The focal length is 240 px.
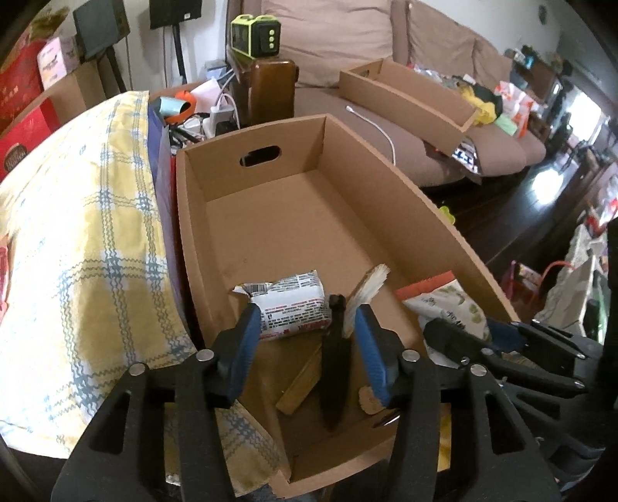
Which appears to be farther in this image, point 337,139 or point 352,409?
point 337,139

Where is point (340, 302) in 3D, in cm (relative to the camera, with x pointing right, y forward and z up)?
(3.7, 25.6, -5.9)

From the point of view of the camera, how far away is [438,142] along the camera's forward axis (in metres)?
0.479

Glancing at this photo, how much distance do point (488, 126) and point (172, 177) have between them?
1.089 meters

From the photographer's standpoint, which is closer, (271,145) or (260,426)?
(260,426)

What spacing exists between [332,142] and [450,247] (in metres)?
0.237

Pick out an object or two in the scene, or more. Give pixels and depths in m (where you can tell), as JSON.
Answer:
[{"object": "brush", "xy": [302, 387], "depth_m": 0.214}, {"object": "yellow plaid cloth", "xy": [85, 232]}, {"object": "open cardboard box", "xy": [193, 232], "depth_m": 0.200}, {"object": "white printed packet", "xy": [294, 305], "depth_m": 0.233}, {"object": "brown sofa", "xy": [386, 128], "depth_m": 0.506}]

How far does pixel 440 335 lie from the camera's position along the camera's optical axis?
11.8 centimetres

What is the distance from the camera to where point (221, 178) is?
0.341m

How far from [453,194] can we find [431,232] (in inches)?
40.20

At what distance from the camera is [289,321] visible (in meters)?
0.228

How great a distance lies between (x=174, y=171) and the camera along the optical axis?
0.832ft

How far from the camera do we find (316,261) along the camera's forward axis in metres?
0.309

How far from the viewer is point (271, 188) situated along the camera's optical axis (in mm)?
382

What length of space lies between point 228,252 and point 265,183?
0.144m

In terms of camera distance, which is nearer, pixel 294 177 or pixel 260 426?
pixel 260 426

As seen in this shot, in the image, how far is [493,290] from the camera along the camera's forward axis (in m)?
0.169

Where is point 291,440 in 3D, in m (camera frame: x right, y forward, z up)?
(-0.016, 0.181, -0.193)
